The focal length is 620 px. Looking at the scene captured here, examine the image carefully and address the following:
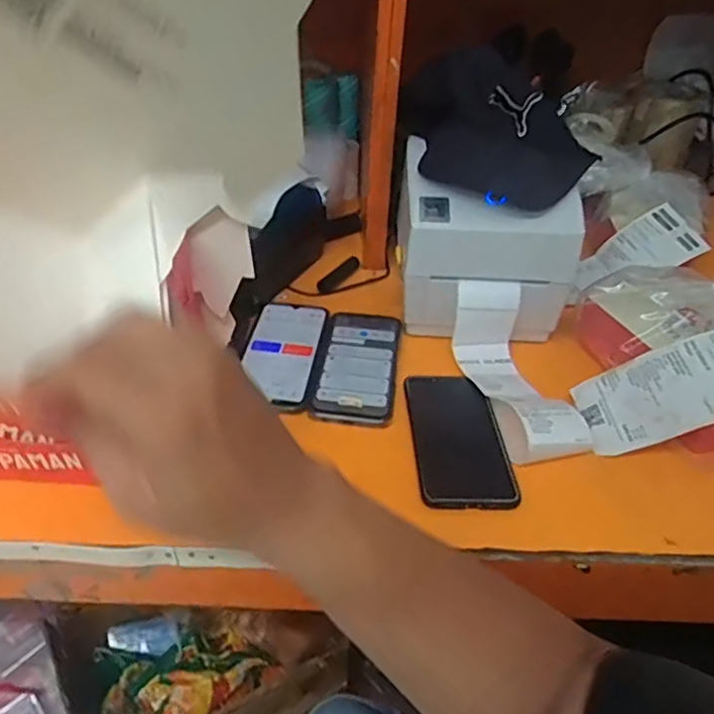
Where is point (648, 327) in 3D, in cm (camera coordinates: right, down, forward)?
(27.6, -2.9, 61.4)

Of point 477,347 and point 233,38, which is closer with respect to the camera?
point 233,38

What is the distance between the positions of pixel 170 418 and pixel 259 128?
0.512ft

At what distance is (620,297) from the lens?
2.124ft

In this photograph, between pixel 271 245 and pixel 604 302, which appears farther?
pixel 271 245

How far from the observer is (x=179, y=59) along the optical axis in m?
0.260

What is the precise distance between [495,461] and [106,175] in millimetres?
395

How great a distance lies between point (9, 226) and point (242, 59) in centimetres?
14.6

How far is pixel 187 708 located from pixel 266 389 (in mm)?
486

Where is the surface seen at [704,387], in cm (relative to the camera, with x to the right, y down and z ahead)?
(29.2, 2.4, 55.1)

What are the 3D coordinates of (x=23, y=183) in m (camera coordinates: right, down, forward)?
(-0.167, -0.087, 0.297)

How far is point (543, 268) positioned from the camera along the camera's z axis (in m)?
0.632

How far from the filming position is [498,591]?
1.209 ft

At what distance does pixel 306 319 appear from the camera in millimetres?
710

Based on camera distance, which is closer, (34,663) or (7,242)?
(7,242)

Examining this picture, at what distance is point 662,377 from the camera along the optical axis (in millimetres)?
566

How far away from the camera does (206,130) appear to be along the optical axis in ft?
0.982

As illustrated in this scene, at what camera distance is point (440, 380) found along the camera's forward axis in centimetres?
63.9

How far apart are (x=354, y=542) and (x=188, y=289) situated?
0.292 meters

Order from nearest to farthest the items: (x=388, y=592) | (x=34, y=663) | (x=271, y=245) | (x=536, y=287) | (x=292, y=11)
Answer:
(x=292, y=11) < (x=388, y=592) < (x=536, y=287) < (x=271, y=245) < (x=34, y=663)

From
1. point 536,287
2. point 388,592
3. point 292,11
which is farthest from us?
point 536,287

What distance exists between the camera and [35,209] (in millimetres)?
304

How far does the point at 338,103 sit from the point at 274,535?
31.67 inches
